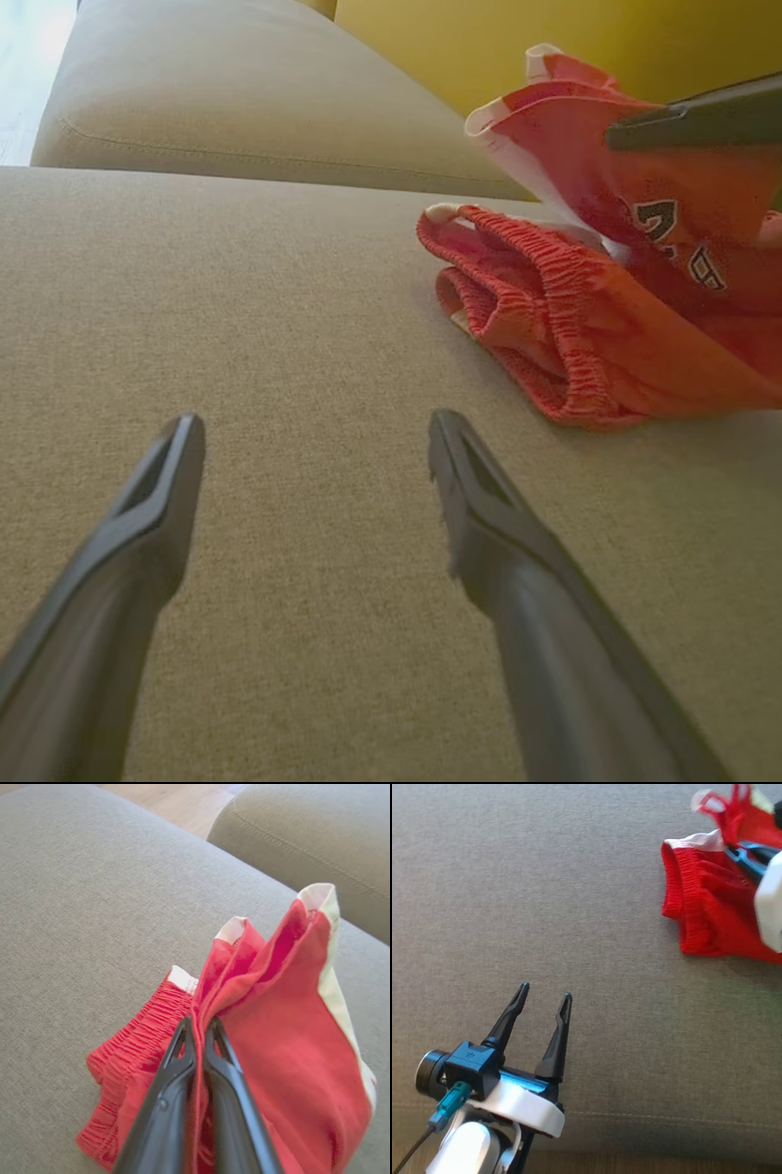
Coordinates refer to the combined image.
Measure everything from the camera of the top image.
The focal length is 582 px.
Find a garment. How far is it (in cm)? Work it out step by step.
Location: (647, 306)
Opposite edges: (573, 427), (688, 150)
Size in the image = sqrt((688 - 573)^2 + (427 - 150)^2) = 300 px
Physical size: about 12.2 cm
Distance = focal length * physical size / size in the image = 582 * 12.2 / 300 = 23.7 cm
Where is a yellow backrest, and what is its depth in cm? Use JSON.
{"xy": [600, 0], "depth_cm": 65.1}
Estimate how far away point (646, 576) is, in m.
0.207
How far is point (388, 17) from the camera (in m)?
1.177
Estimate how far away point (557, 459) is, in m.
0.238
